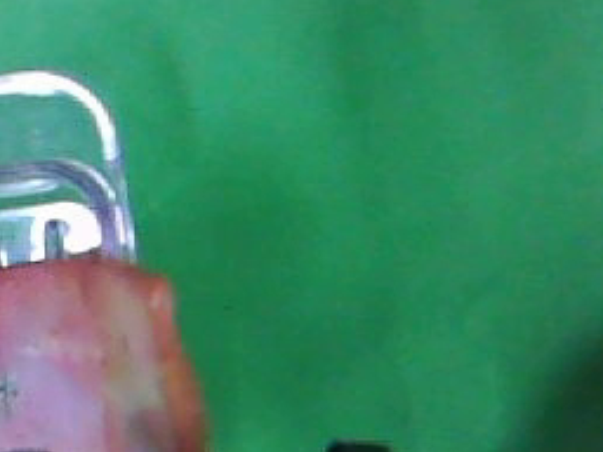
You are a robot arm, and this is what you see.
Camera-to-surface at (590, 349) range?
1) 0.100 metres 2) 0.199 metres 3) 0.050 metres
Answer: 2)
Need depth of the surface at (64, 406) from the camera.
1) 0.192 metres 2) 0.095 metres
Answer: 1)
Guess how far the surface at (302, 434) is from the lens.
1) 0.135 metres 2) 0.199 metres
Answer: 2)
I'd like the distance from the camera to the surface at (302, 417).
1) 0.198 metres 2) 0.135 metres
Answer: 1)
